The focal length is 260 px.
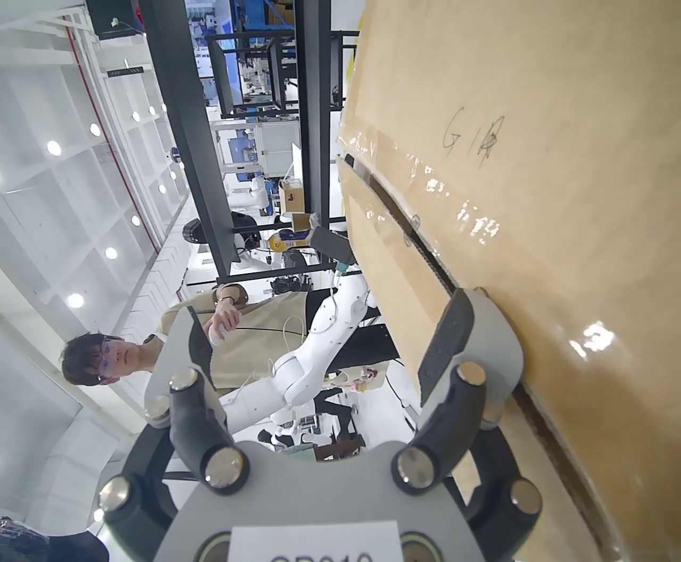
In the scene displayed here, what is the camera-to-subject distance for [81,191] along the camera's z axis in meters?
3.776

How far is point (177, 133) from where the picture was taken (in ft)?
1.806

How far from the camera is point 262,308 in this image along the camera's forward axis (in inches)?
39.63

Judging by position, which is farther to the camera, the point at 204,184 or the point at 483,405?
the point at 204,184

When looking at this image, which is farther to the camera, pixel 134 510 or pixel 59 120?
pixel 59 120

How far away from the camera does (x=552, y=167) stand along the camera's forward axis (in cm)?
7.1

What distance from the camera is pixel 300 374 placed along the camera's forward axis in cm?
57.1

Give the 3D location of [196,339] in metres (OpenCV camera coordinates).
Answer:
(-0.050, 0.025, 0.093)

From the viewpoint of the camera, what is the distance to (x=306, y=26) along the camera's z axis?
625 millimetres

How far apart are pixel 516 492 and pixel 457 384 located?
2.9 centimetres

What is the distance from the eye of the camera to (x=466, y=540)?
44 millimetres

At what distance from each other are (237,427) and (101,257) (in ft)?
16.107

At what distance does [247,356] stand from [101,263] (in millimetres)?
4618

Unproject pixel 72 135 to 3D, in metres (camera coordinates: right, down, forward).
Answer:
(-3.987, -2.099, 3.636)

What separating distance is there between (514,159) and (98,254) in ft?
17.822

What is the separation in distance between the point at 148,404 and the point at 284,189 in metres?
1.860

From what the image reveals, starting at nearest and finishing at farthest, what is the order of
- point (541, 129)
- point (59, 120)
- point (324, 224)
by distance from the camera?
point (541, 129) → point (324, 224) → point (59, 120)

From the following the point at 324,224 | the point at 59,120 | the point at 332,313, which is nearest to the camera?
the point at 332,313

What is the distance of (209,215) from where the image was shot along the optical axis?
0.667 meters

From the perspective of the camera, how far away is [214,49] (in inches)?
46.07

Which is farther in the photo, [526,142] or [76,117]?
[76,117]

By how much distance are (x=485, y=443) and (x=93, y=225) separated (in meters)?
5.497

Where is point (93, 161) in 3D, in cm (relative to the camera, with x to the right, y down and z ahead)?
(-387.7, -180.0, 396.0)
